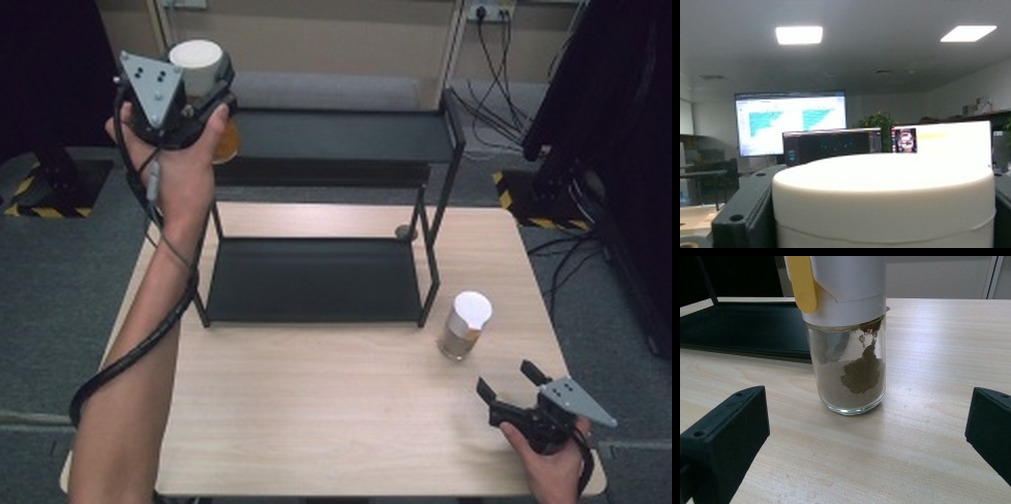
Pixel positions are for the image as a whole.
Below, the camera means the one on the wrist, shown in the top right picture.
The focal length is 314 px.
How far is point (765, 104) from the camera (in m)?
4.379
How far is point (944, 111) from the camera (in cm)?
628.3
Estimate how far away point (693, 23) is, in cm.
349.0
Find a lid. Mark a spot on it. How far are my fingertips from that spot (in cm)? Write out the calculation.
Where the fingertips would meet: at (877, 185), depth ≈ 11.4 cm
Lid: at (883, 237), depth ≈ 6.0 cm
Ahead = object depth - fingertip depth = 6.0 - 11.4 = -5.4 cm
Right of the fingertips ≈ -0.3 cm
Down from the fingertips ≈ 0.7 cm
Straight-line distance = sqrt(ahead^2 + right^2 + down^2) = sqrt((-5.4)^2 + (-0.3)^2 + 0.7^2) = 5.5 cm
